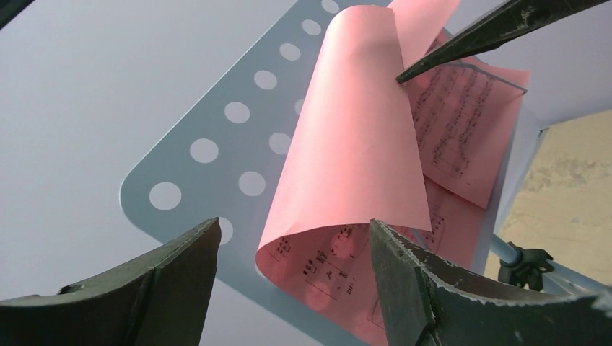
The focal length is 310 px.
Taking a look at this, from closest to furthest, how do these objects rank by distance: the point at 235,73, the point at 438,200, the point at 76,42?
the point at 235,73, the point at 438,200, the point at 76,42

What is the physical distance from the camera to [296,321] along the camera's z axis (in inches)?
8.49

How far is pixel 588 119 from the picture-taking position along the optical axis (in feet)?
2.69

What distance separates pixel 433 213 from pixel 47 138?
72.1 centimetres

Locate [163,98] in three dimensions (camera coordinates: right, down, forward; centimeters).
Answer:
(-32.4, -17.0, 67.7)

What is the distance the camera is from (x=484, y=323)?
5.4cm

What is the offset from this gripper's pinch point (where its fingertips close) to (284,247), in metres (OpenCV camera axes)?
(-0.011, 0.028, 0.077)

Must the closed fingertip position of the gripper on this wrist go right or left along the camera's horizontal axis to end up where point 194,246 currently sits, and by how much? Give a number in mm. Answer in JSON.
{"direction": "left", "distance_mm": 34}

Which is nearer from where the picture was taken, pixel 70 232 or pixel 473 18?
pixel 70 232

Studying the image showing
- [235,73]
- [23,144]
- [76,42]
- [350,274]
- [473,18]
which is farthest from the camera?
[473,18]

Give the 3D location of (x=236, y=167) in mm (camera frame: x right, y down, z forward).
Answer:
(-56, -6, 235)

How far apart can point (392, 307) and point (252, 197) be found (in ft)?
0.48

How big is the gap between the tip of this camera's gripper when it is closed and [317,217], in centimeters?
1.7

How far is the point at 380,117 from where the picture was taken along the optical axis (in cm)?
19.1

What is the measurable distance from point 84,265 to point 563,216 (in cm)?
103.3

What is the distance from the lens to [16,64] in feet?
2.00

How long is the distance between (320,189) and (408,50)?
5.42 inches

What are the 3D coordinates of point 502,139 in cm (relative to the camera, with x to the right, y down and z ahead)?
(20.3, -3.8, 32.6)

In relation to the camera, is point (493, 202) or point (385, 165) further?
point (493, 202)

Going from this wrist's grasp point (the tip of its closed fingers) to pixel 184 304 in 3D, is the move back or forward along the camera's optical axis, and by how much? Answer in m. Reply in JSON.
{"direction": "back", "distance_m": 0.044}

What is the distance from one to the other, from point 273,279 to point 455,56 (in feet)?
0.60

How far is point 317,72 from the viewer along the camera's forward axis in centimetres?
25.0

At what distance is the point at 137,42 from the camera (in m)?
0.68

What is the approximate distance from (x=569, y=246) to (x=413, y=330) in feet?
2.52

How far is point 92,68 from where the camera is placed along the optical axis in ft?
2.12

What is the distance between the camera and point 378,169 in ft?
0.56
